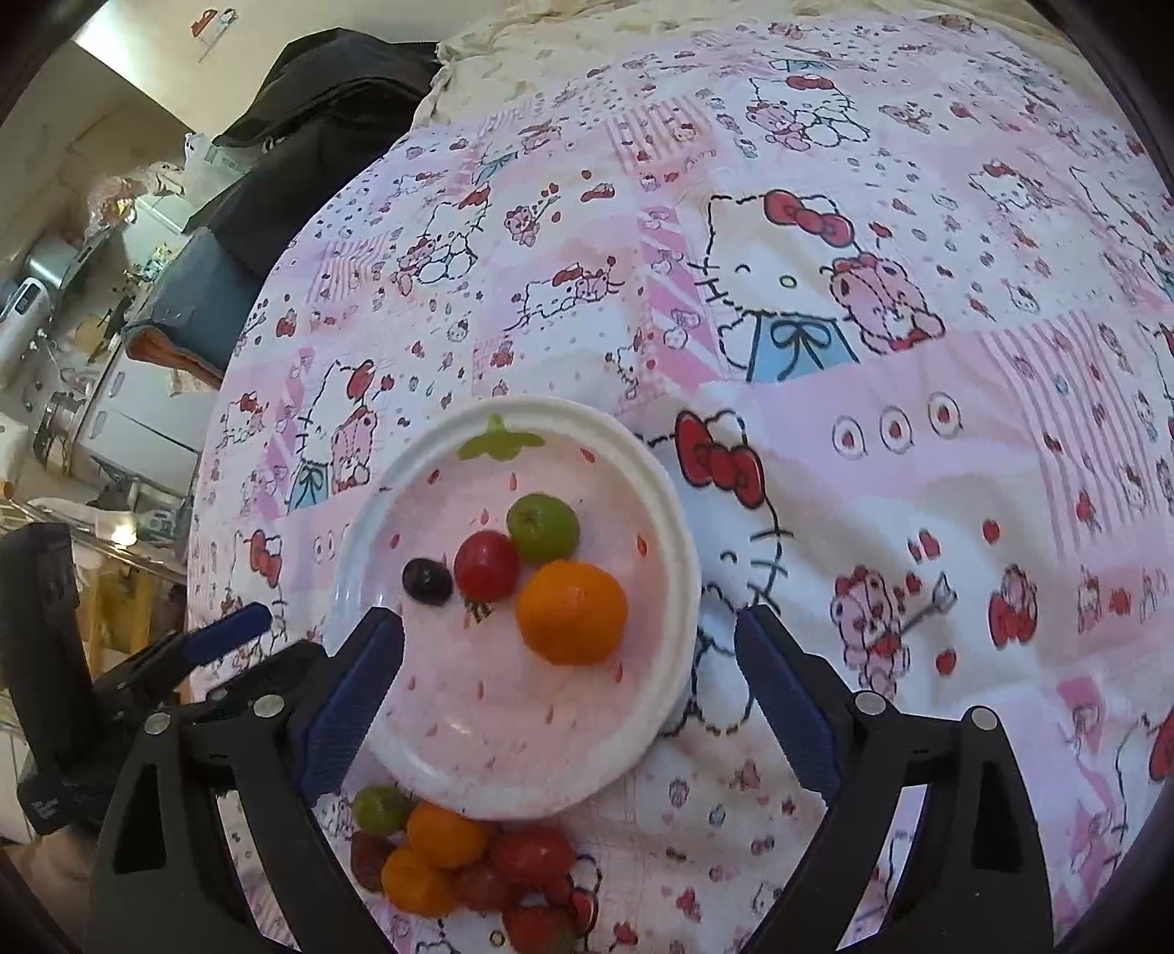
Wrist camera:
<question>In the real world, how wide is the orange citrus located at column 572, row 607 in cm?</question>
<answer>4.3 centimeters</answer>
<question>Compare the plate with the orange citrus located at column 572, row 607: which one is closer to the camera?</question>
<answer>the orange citrus</answer>
